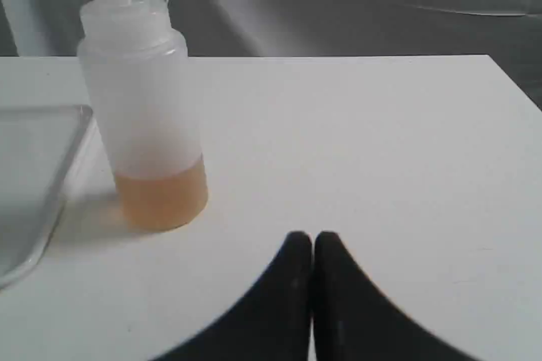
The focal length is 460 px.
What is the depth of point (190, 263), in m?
0.347
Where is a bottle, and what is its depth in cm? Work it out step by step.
Location: (133, 49)
Endpoints: (97, 124), (191, 98)
Apparent size = sqrt((191 - 97)**2 + (124 - 98)**2) = 98 px
True size ~ 6.8 cm
Distance from the camera = focal length * true size / apparent size = 460 * 6.8 / 98 = 31.9 cm
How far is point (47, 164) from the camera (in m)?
0.443
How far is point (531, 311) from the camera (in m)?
0.318
